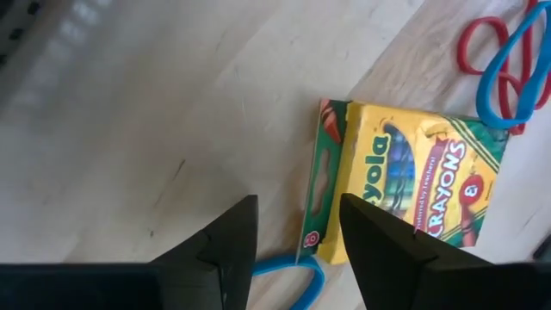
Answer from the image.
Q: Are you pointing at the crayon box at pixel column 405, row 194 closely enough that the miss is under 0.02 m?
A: No.
